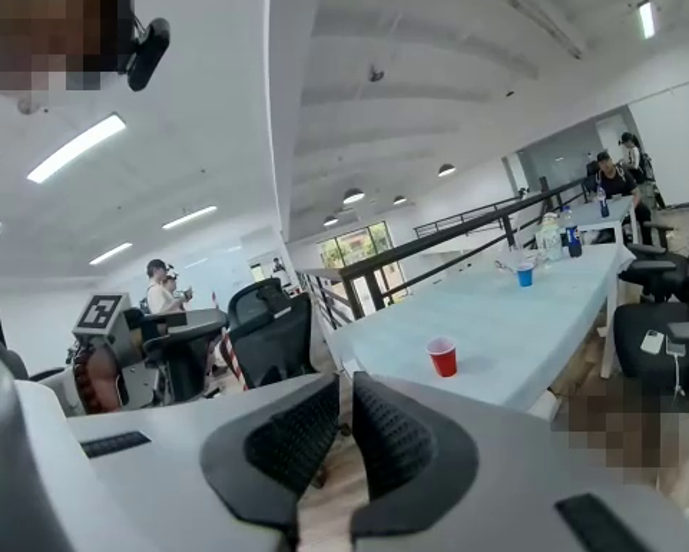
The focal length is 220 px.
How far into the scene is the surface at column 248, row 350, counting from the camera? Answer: About 87.0 cm from the camera.
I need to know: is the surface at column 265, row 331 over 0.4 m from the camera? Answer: Yes
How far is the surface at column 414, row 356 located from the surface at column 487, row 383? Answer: roughly 25.1 cm
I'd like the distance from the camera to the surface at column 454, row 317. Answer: It's about 76.7 cm away.
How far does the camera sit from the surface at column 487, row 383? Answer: About 41.2 cm.
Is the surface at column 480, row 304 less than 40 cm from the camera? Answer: No
